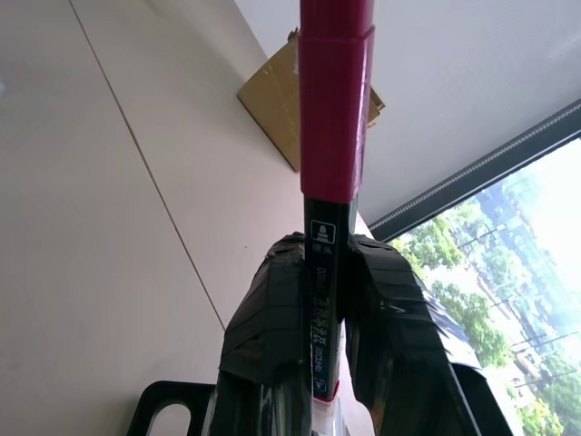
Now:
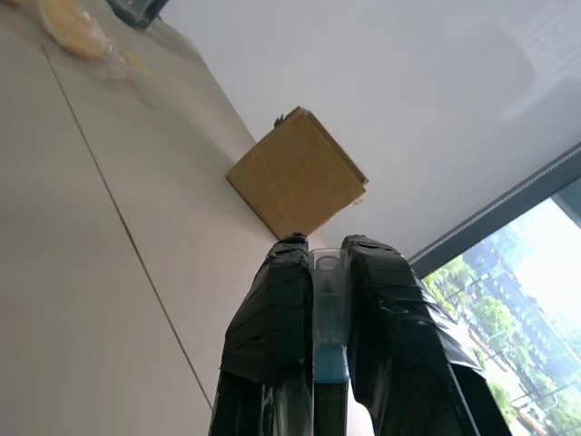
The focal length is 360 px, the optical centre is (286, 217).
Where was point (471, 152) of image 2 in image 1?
[502, 88]
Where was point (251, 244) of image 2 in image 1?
[259, 164]
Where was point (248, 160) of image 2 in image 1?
[259, 77]
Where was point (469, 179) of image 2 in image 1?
[496, 118]
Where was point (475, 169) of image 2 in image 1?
[503, 107]
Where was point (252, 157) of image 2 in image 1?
[264, 75]
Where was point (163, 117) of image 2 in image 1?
[173, 28]
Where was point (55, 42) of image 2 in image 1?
out of view
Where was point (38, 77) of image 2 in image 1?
out of view
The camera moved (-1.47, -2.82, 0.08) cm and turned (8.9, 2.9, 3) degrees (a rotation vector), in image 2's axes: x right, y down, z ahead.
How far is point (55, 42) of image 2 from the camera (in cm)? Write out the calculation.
Match in image 1: out of view, so can't triangulate
Depth by eye ≈ 37.1 cm
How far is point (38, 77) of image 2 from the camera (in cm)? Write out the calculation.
Match in image 1: out of view, so can't triangulate
Depth by eye ≈ 33.8 cm
